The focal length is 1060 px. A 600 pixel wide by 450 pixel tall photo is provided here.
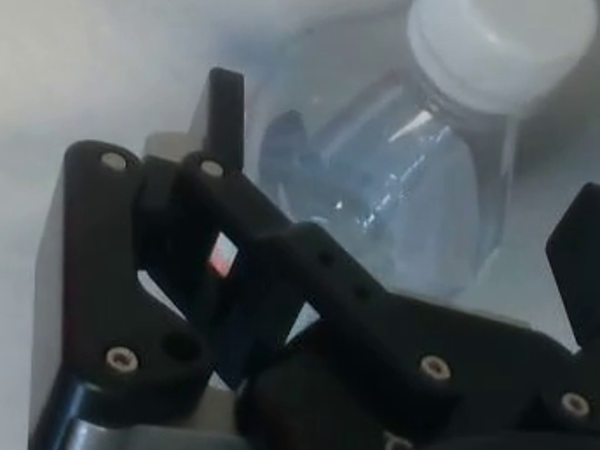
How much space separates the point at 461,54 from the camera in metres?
0.195

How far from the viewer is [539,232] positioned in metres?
0.331

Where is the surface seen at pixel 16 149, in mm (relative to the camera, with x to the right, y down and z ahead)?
(-84, -22, 315)

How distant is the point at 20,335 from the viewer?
17.28 inches

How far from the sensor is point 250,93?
278 millimetres

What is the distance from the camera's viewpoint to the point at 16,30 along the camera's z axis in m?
0.269

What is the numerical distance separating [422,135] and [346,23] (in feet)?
0.137

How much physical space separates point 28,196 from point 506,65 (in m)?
0.192

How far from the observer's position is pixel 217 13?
0.257 m

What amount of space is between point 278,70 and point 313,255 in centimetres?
11.7

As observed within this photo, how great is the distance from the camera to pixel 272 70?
27.2 centimetres

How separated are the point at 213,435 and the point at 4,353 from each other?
1.092 feet

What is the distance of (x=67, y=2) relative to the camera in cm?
25.9

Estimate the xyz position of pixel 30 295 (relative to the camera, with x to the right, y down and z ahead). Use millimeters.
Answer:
(-103, 27, 404)

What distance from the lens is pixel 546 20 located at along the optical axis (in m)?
0.195

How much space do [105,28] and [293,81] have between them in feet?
0.161

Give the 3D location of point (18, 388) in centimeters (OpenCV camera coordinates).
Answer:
(-13.3, 7.7, 49.5)
